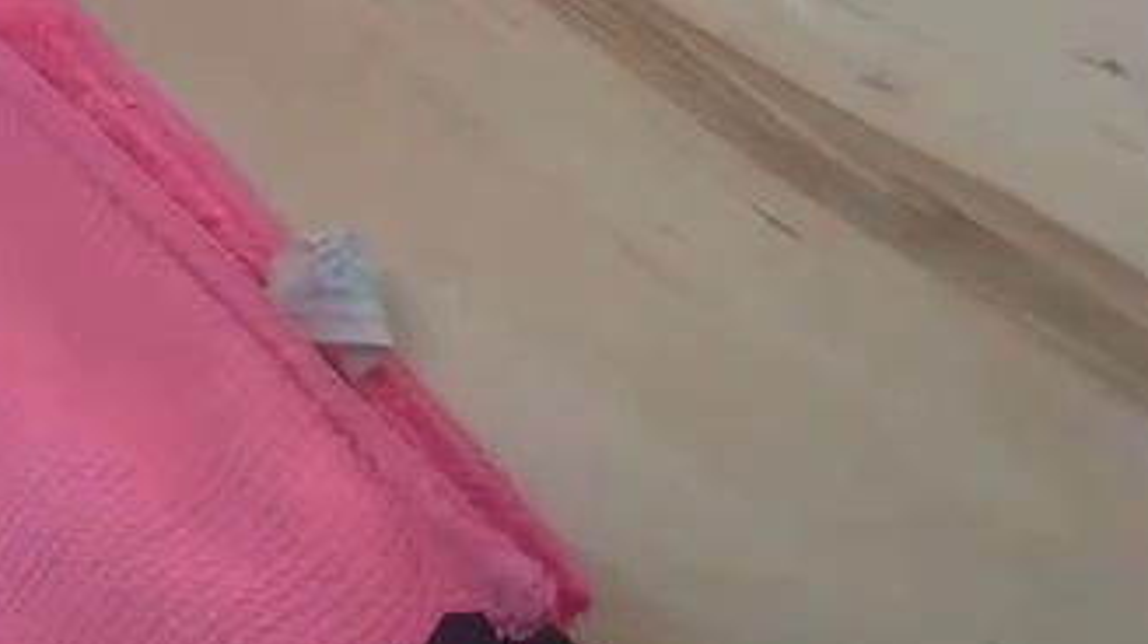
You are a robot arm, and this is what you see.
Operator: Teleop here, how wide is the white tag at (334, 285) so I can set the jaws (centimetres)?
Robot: 1.3 centimetres, roughly.
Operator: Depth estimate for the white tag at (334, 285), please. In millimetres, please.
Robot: That's 150 millimetres.
